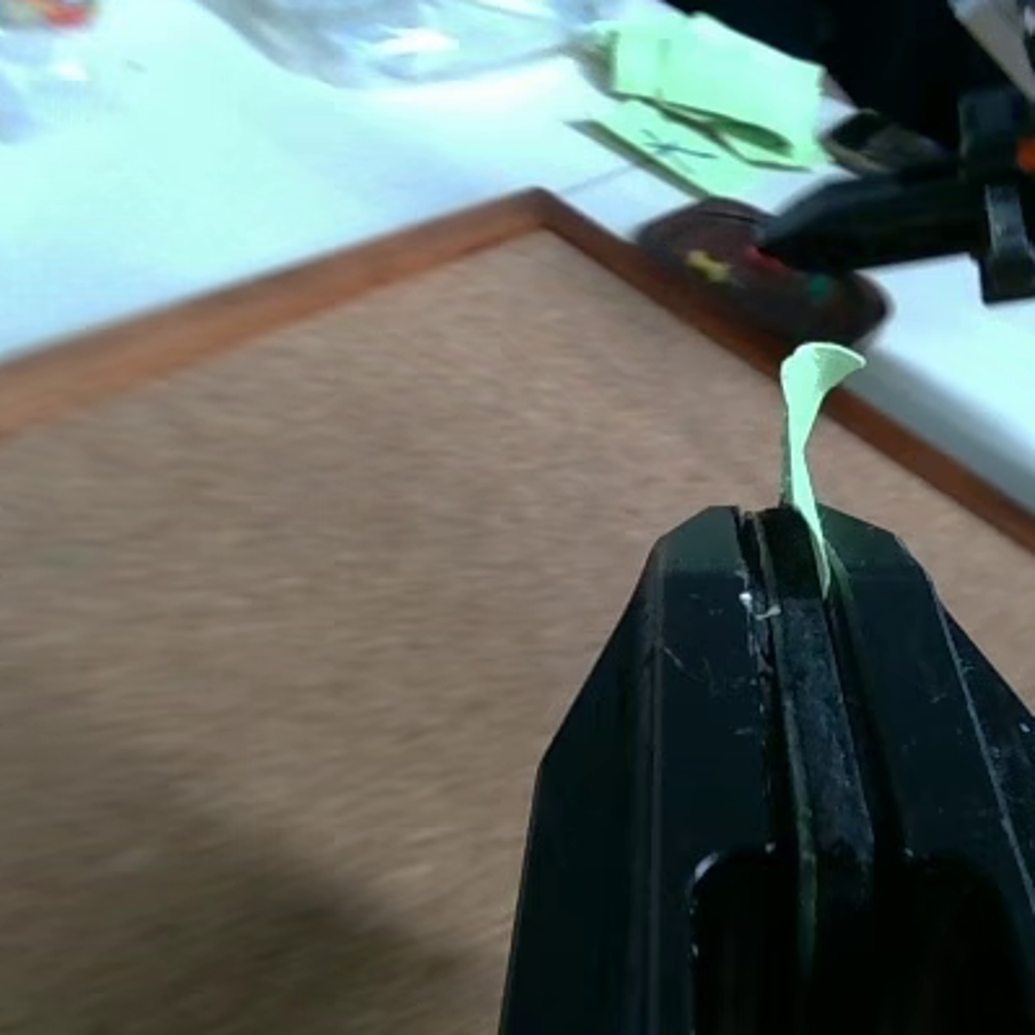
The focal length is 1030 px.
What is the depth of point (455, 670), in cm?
20.6
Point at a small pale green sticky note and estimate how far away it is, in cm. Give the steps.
Pixel: (657, 136)
Edge pixels: (612, 108), (749, 188)
Span in the image = √((749 − 612)² + (188 − 108)²) = 159 px
Real span ≈ 7.7 cm
Depth = focal length × real span / span in the image = 1030 × 7.7 / 159 = 49.9 cm
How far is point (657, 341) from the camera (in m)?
0.33
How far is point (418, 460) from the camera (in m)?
0.25
